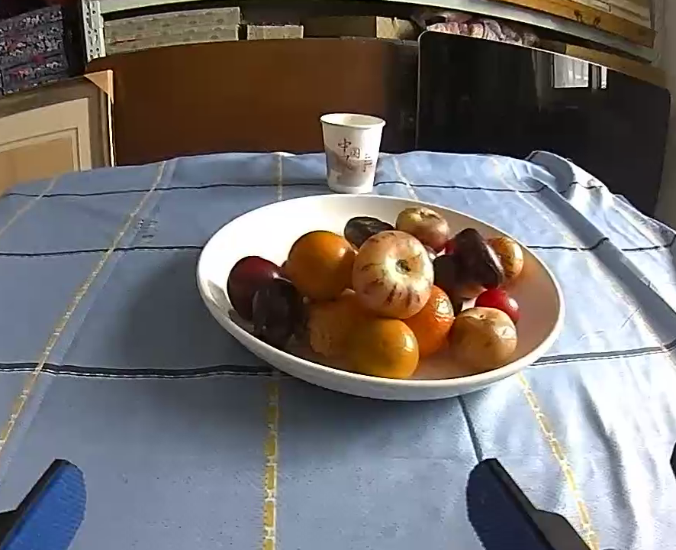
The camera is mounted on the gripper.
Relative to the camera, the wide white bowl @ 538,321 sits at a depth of 296 millimetres.
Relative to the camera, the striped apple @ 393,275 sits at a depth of 237 millimetres.
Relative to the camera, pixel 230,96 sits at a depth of 1235 millimetres.
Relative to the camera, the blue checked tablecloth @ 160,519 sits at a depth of 181 millimetres.
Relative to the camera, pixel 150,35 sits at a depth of 1163 millimetres.
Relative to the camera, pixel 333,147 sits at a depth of 517 millimetres.
